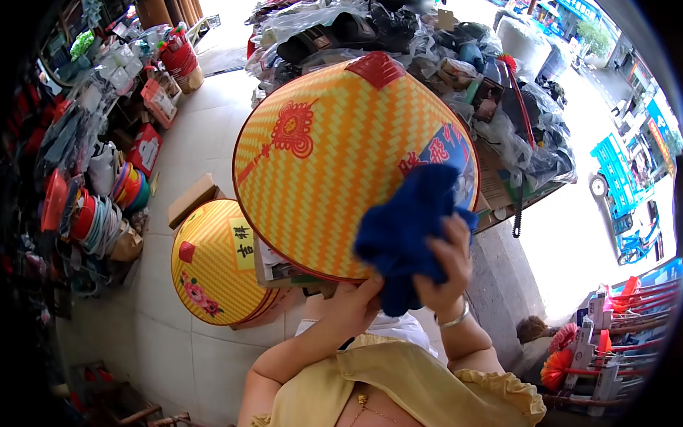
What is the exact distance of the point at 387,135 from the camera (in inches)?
8.75

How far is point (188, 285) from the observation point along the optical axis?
0.52 meters

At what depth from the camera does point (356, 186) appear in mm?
240

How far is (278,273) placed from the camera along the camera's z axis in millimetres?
412

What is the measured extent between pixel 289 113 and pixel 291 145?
0.143 feet

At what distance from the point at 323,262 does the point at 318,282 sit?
14.8 cm

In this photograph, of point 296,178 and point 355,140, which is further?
point 296,178

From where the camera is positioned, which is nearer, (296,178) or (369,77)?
(369,77)

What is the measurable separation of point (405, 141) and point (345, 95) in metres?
0.08

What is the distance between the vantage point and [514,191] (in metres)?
0.47

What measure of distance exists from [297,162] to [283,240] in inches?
3.88

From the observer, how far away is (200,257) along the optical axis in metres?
0.50

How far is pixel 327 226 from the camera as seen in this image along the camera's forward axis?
25.9 centimetres

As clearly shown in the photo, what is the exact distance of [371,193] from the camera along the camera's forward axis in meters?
0.24

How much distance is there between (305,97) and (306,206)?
0.430ft

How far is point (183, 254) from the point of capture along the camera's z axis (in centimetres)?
47.9

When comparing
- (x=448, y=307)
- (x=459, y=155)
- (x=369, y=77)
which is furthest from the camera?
(x=459, y=155)

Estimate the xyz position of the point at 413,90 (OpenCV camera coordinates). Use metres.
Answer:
(0.082, -0.138, 0.221)

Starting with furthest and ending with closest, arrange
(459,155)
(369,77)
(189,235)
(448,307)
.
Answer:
(189,235) → (459,155) → (448,307) → (369,77)

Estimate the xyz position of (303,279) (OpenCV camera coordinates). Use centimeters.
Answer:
(-6.9, 12.2, 40.2)

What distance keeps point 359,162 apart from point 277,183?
0.10m

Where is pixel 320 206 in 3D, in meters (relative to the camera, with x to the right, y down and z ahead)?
(-0.023, -0.008, 0.255)

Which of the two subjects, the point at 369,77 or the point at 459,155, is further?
the point at 459,155
